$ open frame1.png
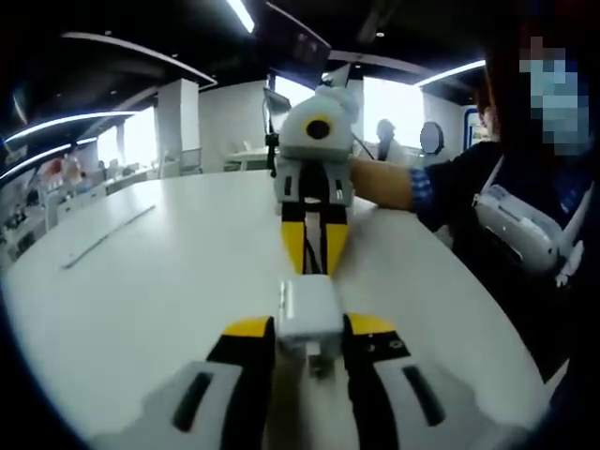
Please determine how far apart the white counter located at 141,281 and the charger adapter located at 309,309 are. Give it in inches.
About 7.4in
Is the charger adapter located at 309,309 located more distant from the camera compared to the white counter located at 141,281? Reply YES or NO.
NO
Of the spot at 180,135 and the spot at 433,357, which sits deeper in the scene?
The spot at 180,135
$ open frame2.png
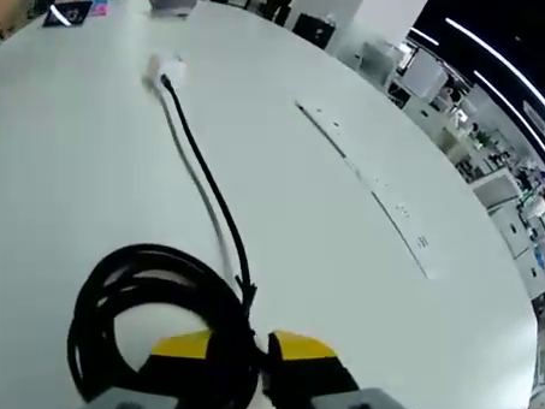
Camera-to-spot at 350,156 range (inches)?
About 12.5in
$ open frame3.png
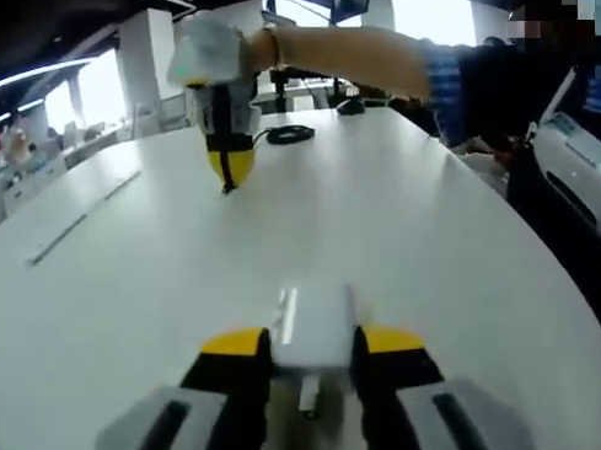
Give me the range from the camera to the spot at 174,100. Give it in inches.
About 119.7in
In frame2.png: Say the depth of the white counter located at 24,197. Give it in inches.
About 4.5in
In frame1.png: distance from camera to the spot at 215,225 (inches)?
About 11.4in
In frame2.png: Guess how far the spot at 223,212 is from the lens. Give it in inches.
About 6.8in
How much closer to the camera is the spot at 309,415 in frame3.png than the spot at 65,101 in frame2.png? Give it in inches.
3.8in
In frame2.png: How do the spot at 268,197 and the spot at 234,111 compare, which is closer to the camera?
The spot at 268,197
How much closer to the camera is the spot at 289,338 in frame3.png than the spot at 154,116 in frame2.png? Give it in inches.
4.4in
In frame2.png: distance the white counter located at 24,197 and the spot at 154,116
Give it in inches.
About 5.8in
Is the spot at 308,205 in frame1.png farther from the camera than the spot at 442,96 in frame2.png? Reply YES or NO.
NO
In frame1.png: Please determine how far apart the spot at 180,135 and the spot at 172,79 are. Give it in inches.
About 56.8in
